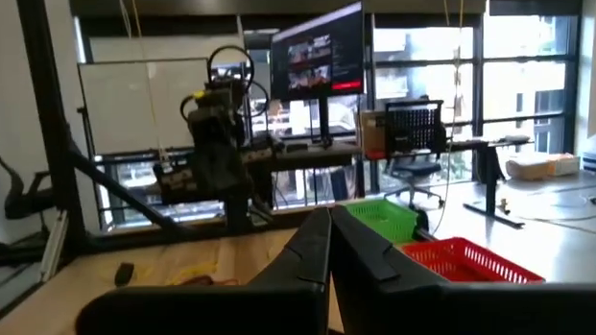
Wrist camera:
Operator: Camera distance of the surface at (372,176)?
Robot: It's 3.51 m away.
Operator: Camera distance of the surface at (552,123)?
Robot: It's 4.45 m away.
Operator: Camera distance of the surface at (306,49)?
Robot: It's 1.36 m away.
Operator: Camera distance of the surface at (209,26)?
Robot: It's 3.36 m away.
